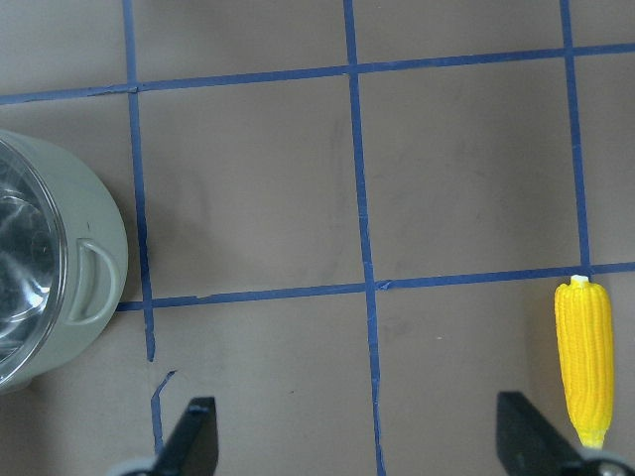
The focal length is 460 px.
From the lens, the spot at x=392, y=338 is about 50.3 cm away.
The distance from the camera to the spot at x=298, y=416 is 50.5 cm.
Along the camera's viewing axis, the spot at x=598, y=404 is 46.2 cm out.
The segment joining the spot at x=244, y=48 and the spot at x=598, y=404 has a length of 52.4 cm.
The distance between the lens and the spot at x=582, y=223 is 50.0 cm.
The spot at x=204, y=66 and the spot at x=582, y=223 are 44.6 cm apart.
